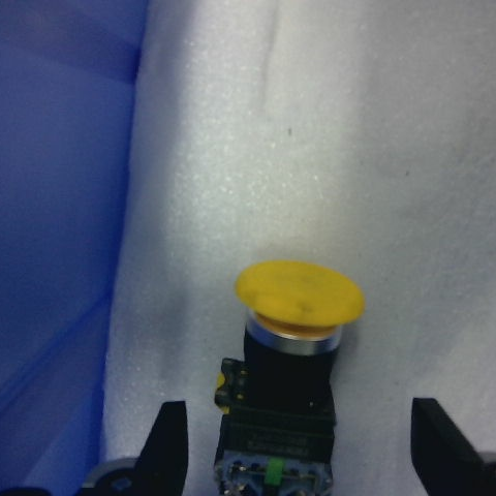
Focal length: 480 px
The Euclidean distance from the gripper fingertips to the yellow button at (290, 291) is 46 mm.
